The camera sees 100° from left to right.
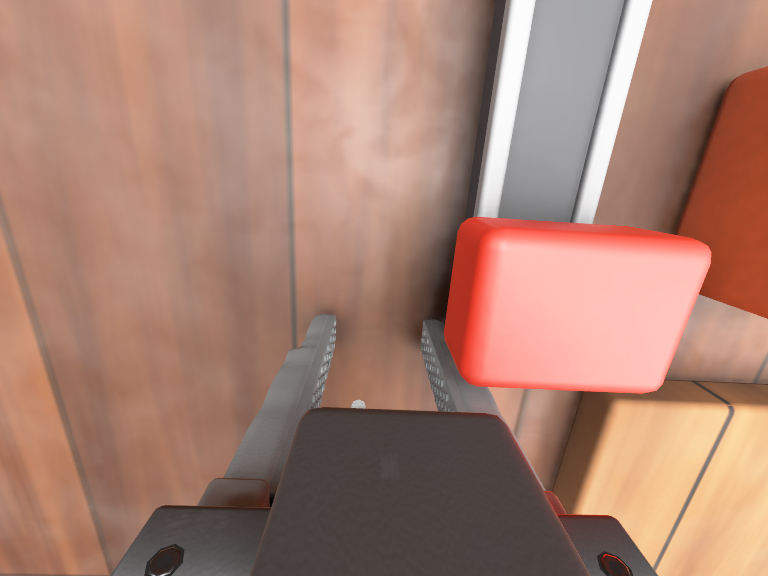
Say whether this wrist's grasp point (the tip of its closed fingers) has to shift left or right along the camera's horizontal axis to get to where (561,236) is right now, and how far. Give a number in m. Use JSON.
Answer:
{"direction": "right", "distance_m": 0.049}

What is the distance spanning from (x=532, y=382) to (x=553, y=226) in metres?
0.05

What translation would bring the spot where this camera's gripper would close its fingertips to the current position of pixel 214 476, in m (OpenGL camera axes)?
(-0.101, -0.093, -0.029)

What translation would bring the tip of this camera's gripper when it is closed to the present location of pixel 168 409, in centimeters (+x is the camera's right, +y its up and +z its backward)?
(-11.9, -4.6, -1.3)

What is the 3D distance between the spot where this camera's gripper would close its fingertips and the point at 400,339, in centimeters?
1.2

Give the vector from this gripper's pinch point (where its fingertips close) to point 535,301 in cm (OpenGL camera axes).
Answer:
(4.4, 1.9, 8.0)

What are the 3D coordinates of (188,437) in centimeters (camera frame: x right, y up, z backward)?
(-11.4, -8.7, -18.7)

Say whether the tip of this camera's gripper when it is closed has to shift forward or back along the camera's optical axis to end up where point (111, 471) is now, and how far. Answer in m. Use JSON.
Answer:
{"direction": "forward", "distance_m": 0.026}

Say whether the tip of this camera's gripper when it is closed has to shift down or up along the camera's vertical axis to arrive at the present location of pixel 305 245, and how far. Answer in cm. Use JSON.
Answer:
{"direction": "up", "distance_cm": 4.3}

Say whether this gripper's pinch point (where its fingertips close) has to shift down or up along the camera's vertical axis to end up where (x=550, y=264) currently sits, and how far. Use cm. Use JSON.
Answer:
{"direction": "up", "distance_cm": 2.9}

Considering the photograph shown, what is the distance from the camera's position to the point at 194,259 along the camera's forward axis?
0.15 m

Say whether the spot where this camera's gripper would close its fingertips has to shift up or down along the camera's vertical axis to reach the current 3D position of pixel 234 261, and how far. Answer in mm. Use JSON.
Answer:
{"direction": "up", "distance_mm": 36}

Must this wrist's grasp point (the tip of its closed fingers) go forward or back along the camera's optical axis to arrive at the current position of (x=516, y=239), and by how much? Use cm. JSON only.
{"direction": "back", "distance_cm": 8.4}

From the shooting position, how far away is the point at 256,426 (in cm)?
8.6

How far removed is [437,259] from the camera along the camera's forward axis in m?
0.16

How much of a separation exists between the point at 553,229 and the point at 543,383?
0.150 ft

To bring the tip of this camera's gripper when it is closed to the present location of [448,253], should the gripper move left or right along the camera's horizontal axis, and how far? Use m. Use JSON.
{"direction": "right", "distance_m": 0.034}

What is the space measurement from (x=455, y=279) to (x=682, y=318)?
0.209 feet

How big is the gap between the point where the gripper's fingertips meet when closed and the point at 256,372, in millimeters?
71

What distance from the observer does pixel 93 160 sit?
0.454 ft
